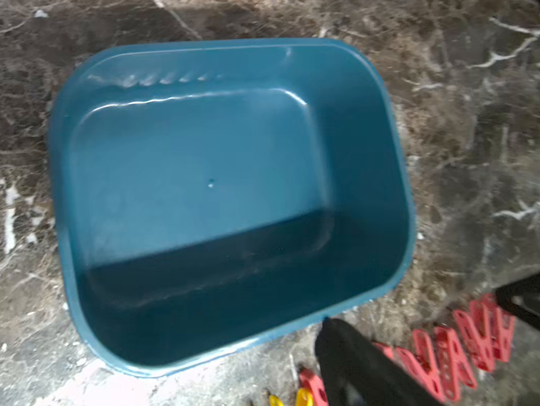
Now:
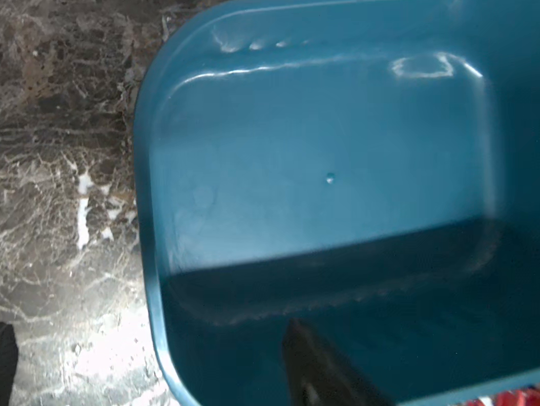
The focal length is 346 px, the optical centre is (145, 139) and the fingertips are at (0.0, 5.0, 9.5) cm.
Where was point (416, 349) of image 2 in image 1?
[277, 302]
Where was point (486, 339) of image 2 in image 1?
[327, 287]
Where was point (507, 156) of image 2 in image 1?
[331, 162]
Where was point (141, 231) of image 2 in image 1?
[61, 233]
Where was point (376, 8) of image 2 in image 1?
[230, 54]
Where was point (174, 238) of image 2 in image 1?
[89, 239]
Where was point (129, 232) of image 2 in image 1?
[51, 235]
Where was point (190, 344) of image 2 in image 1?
[107, 324]
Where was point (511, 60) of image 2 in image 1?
[321, 95]
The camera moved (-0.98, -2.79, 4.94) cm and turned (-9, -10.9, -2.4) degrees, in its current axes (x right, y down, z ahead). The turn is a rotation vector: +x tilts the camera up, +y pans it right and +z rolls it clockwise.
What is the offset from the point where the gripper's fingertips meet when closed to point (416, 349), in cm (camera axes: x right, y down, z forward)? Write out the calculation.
Match in image 1: (277, 302)
Lens distortion: small
Corrected for the turn = (277, 302) rotated by (9, 10.9, 2.4) degrees = (342, 258)
Parallax in y = 258 - 349 = -91 px
Pixels from centre = 258 - 139 = 119 px
Depth = (focal length * move down - pixels from centre * move ahead) / parallax = (346 * (-2.79) - 119 * 4.94) / (-91) = (-965.34 - 587.86) / (-91) = -1553.2 / (-91) = 17.1 cm
Right of the camera ≈ 13.5 cm
Down from the camera ≈ 9.8 cm
From the fingertips = (right, down, depth) - fingertips = (13.5, 9.8, 17.1) - (0.0, 5.0, 9.5) = (13.5, 4.8, 7.6) cm
Would the fingertips close on that exact spot? no
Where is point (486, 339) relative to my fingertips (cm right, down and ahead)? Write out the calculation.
Match in image 1: (327, 287)
Lens distortion: small
Corrected for the turn = (327, 287) rotated by (9, 10.9, 2.4) degrees = (401, 249)
Parallax in y = 249 - 339 = -90 px
Pixels from centre = 249 - 139 = 110 px
Depth = (focal length * move down - pixels from centre * move ahead) / parallax = (346 * (-2.79) - 110 * 4.94) / (-90) = (-965.34 - 543.4) / (-90) = -1508.74 / (-90) = 16.8 cm
Right of the camera ≈ 16.7 cm
Down from the camera ≈ 9.1 cm
From the fingertips = (right, down, depth) - fingertips = (16.7, 9.1, 16.8) - (0.0, 5.0, 9.5) = (16.7, 4.1, 7.3) cm
Would the fingertips close on that exact spot? no
